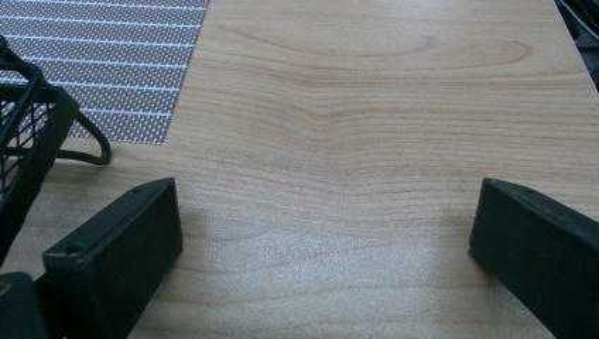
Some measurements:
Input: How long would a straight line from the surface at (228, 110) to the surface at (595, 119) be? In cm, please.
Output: about 14.4 centimetres
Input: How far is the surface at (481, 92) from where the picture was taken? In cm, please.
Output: about 12.5 centimetres
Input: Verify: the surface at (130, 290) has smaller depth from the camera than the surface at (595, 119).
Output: yes
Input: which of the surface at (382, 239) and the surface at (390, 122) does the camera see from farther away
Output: the surface at (390, 122)
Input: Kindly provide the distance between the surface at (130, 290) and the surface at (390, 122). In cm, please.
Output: about 9.9 centimetres
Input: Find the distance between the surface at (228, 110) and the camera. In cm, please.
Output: about 12.1 centimetres
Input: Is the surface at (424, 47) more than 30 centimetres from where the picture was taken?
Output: no
